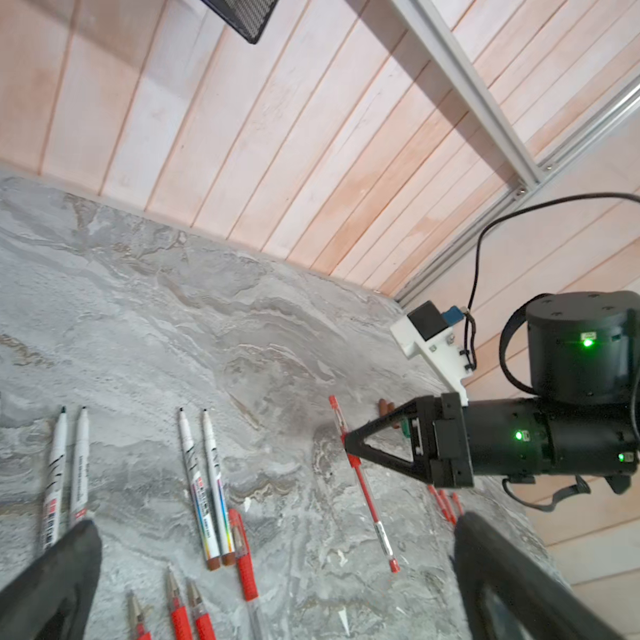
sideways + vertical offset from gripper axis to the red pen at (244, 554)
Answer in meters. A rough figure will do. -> Left 0.03 meters and down 0.20 meters.
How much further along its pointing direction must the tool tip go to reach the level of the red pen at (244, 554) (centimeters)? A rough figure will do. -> About 12 centimeters.
